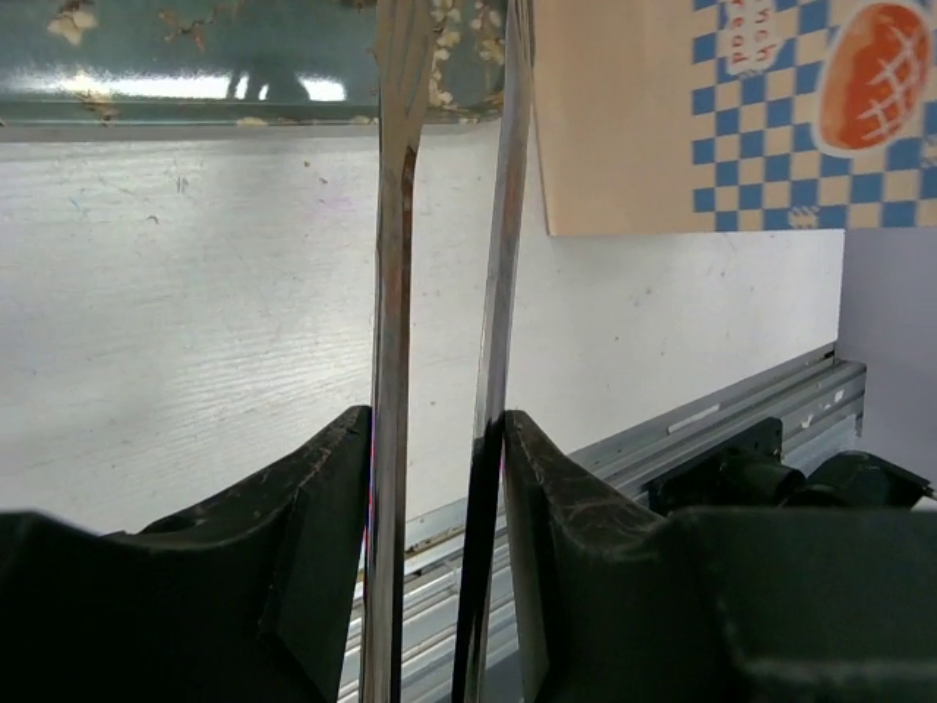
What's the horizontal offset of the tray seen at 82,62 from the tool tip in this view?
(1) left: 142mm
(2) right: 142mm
1

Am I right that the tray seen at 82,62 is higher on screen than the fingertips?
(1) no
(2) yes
2

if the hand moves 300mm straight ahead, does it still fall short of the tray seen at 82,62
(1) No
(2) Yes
1

